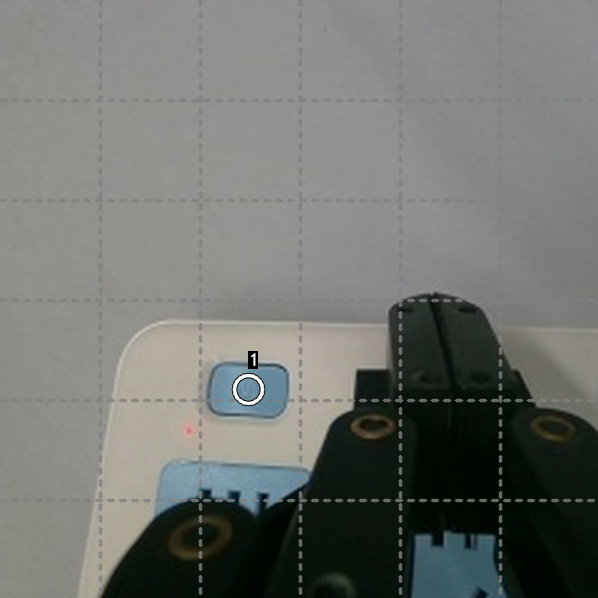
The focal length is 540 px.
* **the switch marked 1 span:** 1.8 centimeters
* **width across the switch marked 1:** 1.1 centimeters
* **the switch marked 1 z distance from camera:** 11.6 centimeters
